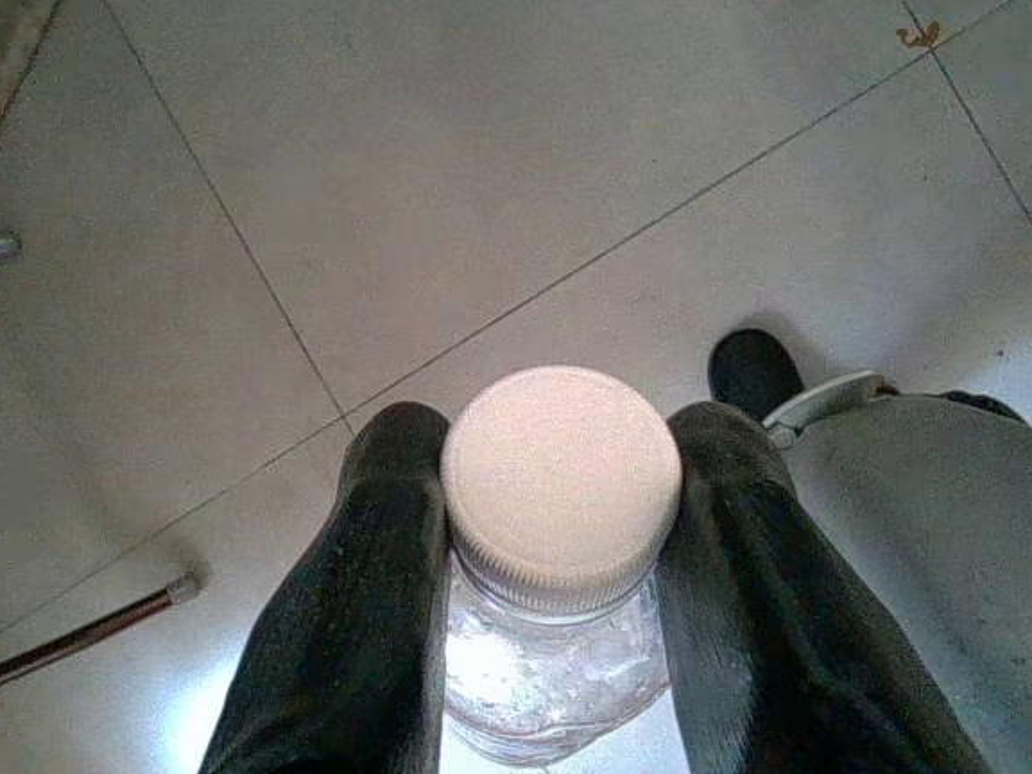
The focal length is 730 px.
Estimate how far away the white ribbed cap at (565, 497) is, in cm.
8.8
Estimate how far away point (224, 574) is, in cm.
79.3
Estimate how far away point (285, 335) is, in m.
0.72
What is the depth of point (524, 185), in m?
0.64
